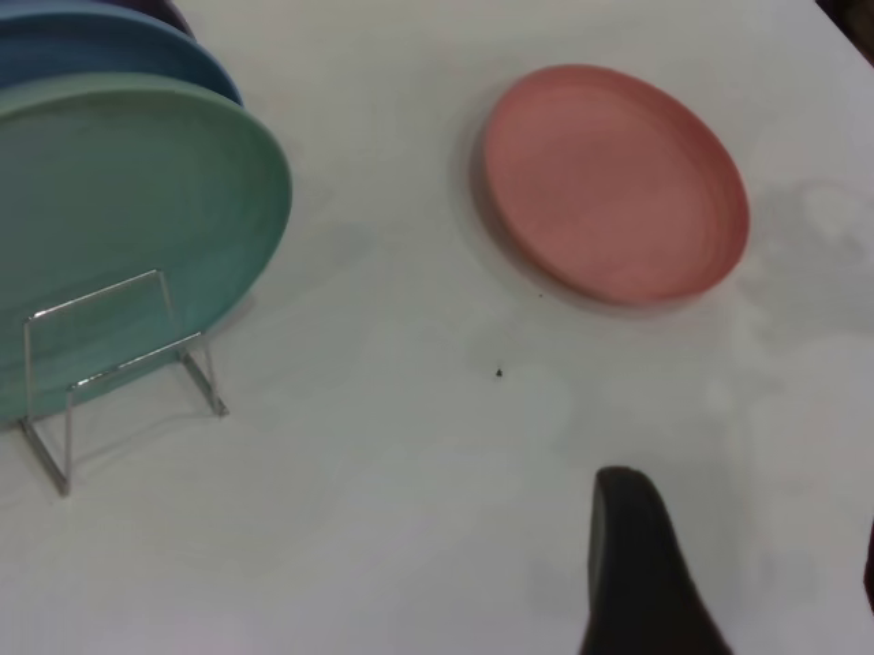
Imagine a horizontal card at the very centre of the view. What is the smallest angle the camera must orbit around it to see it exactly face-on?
About 33 deg
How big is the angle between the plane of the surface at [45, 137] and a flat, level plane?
About 90 deg
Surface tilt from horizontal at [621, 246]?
About 0 deg
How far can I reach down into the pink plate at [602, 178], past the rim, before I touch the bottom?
About 14 mm
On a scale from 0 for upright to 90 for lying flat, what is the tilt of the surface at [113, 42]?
About 9 deg
